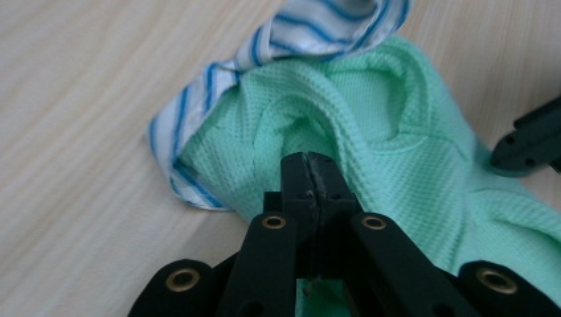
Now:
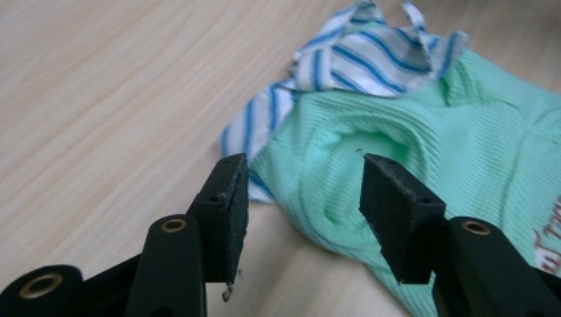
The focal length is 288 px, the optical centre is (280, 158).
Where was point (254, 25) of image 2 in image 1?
[129, 94]
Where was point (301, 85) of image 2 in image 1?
moved
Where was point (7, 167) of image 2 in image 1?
out of view
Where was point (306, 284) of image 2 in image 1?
out of view
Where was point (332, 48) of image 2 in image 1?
moved
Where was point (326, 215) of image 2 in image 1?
out of view
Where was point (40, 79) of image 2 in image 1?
out of view
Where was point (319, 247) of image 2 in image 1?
out of view
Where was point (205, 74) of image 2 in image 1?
[43, 184]
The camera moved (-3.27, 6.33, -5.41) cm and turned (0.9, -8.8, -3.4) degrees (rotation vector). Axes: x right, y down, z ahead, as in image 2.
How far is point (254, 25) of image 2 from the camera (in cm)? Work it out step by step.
Match in image 1: (129, 94)
Lens distortion: small
Corrected for the turn = (129, 94) rotated by (-0.9, 8.8, 3.4) degrees = (186, 96)
Parallax in y = 96 - 25 = 71 px
Pixels from centre = 96 - 158 = -62 px
Depth = (focal length * move down - pixels from centre * move ahead) / parallax = (288 * 6.33 - (-62) * (-5.41)) / 71 = (1823.04 - 335.42) / 71 = 1487.62 / 71 = 21.0 cm
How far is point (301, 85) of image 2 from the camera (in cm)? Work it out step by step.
Match in image 1: it moved, so can't triangulate
Depth by eye ~ 15.4 cm
